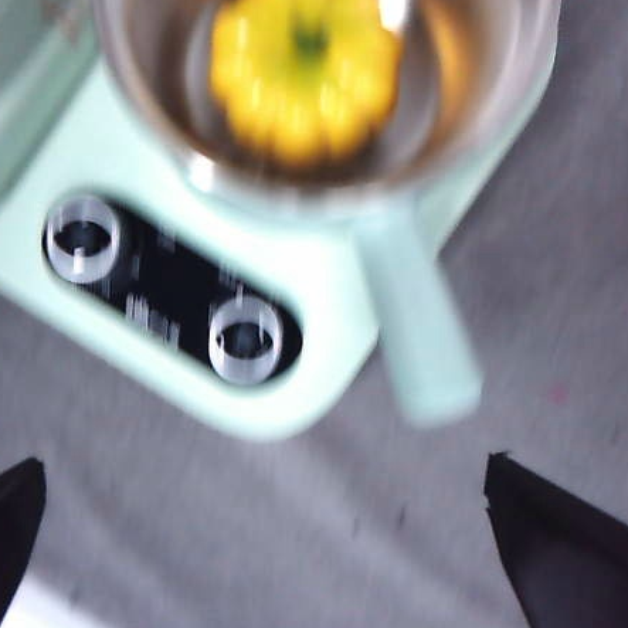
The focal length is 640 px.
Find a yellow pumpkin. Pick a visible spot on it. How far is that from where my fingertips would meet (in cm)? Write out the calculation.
Where the fingertips would meet: at (268, 477), depth ≈ 12.3 cm
Yellow pumpkin: at (306, 68), depth ≈ 24.2 cm
Forward = object depth - fingertip depth = 24.2 - 12.3 = 11.9 cm
Right of the fingertips ≈ 1.5 cm
Down from the fingertips ≈ -12.6 cm
Straight-line distance = √(forward² + right² + down²) = √(11.9² + 1.5² + (-12.6)²) = 17.4 cm
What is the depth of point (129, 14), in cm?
22.2
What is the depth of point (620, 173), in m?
0.34
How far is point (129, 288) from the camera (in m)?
0.30
